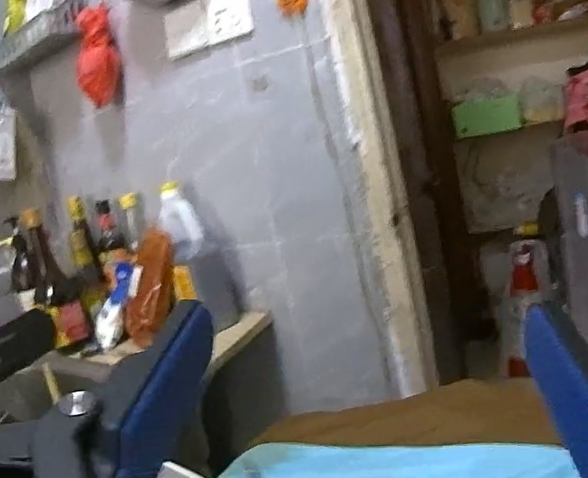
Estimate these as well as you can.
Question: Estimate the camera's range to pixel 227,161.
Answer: 811 mm

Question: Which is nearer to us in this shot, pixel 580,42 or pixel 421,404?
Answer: Pixel 421,404

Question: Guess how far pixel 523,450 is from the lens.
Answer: 322 mm

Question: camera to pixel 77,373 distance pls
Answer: 744 mm

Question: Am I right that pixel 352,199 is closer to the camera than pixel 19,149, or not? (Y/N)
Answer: Y

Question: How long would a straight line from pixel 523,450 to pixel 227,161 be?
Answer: 640 mm

